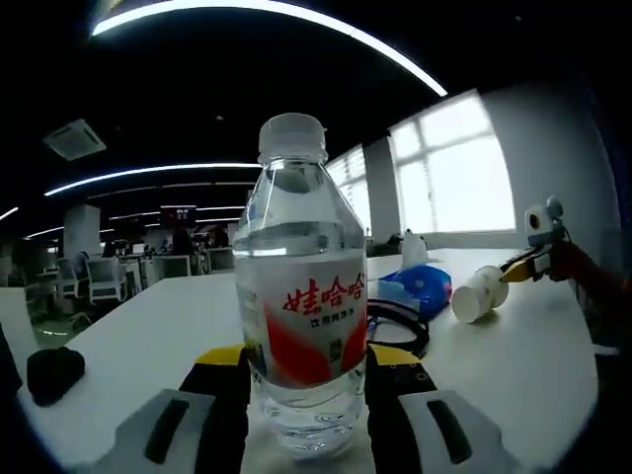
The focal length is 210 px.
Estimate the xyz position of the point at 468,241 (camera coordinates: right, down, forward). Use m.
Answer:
(1.784, -0.080, 1.915)

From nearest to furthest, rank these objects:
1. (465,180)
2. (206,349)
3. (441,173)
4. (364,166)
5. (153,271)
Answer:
(206,349), (465,180), (441,173), (153,271), (364,166)

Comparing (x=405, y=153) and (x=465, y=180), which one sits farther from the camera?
(x=405, y=153)

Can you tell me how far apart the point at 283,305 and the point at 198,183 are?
16.507ft

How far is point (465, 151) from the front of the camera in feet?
5.97

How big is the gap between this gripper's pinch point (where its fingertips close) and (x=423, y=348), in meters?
0.14

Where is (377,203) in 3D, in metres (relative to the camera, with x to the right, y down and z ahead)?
(1.037, -0.715, 3.205)

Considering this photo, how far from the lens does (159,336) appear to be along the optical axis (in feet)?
0.76

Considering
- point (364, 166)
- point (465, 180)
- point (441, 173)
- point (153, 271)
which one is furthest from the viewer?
point (364, 166)

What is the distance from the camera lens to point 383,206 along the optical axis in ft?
10.13

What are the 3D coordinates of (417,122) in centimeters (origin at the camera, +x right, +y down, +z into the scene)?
(153.3, -185.0, 239.2)

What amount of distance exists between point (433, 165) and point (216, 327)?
9.598 ft

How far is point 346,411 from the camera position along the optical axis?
89mm

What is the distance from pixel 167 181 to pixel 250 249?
5063mm

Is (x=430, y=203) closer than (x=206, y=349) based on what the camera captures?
No

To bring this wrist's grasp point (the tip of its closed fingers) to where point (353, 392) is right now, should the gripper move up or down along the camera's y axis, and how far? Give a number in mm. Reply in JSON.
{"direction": "down", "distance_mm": 23}

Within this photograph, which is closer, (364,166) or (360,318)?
(360,318)

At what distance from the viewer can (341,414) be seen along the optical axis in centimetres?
8.7

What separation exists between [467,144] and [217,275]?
2829mm

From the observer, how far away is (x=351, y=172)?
3800 mm

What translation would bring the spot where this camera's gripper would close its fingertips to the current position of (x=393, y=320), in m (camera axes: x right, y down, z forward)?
(0.116, 0.051, 0.143)

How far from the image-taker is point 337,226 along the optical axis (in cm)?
8.4

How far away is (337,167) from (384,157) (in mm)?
1370

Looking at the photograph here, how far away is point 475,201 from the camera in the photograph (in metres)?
1.81

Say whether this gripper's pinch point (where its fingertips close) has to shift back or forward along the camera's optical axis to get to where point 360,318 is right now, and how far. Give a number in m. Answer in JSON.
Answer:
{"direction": "back", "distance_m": 0.037}

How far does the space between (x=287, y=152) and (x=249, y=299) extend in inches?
2.68

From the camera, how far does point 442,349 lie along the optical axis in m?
0.18
